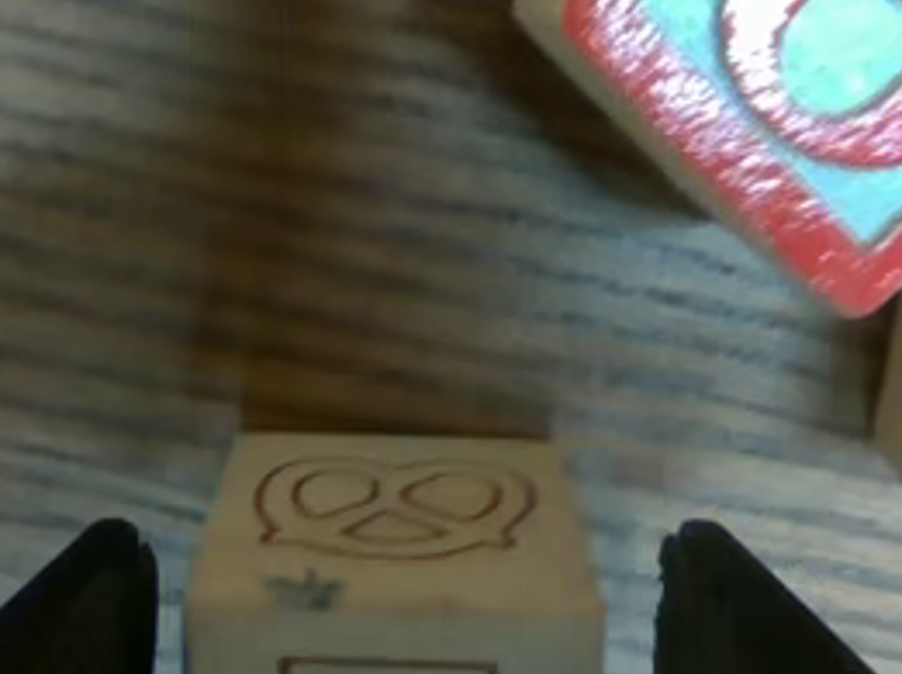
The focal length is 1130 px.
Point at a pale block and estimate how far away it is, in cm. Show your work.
Location: (392, 596)
Endpoints: (188, 622), (603, 622)
Span in the image = 603 - 188 = 415 px
True span ~ 2.9 cm
Distance = focal length * true span / span in the image = 1130 * 2.9 / 415 = 7.9 cm
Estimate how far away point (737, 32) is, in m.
0.070
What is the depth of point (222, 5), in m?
0.100
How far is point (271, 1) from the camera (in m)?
0.100
